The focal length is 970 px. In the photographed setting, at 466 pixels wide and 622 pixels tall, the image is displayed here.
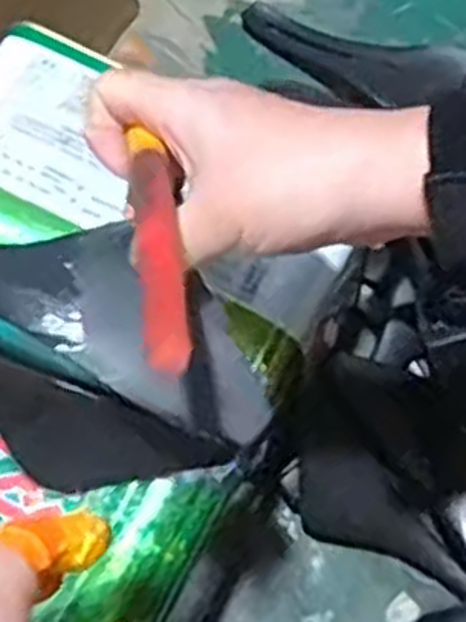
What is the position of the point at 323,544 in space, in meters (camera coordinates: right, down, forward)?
(0.063, 0.158, 0.680)

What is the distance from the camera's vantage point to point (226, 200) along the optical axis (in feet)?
1.086

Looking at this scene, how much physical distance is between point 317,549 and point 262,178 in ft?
1.345

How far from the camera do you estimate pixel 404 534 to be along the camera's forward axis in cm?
66.7

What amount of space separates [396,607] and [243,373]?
0.349m

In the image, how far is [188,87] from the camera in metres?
0.349

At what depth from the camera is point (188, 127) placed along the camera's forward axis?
1.127ft

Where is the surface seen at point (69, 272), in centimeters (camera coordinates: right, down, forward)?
(-6.2, -1.5, 38.1)

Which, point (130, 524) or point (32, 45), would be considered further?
point (32, 45)

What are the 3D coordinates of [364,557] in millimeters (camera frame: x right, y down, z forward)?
(90, 166, 674)

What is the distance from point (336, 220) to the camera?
0.324 m

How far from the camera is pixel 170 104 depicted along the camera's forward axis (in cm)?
34.9

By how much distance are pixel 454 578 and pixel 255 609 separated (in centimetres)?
13.5

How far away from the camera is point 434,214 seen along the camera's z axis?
31.6cm

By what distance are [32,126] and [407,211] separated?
26.8 centimetres

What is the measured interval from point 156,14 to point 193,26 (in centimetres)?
3.3

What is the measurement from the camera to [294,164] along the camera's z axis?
32.9 cm

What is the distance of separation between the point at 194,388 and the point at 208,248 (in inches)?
2.82

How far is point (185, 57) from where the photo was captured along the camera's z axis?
0.780 m
